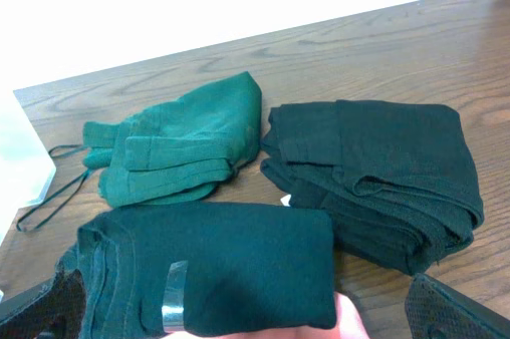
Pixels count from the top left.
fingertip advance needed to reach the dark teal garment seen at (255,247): 87 mm.
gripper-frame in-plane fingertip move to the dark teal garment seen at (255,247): Right 6 mm, down 45 mm.
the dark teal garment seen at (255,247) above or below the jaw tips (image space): Above.
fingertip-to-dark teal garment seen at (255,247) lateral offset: Right 6 mm.
